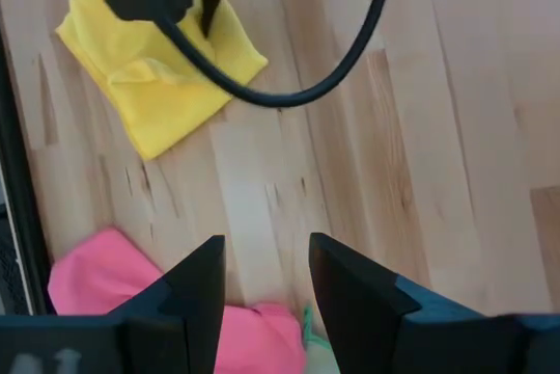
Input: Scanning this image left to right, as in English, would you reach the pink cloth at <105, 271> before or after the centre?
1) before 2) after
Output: 1)
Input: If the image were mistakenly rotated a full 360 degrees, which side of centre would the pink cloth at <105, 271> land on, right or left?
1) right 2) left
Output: 2)
